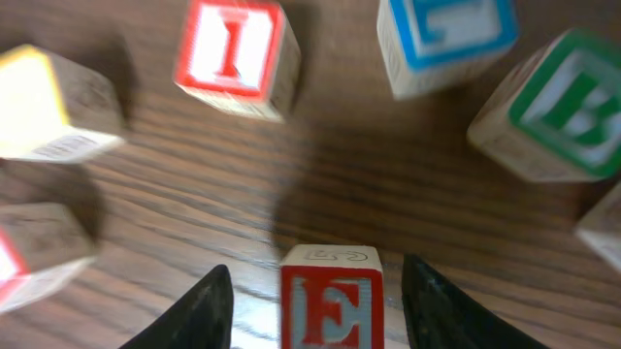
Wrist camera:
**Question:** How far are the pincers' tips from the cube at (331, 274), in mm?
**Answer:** 12

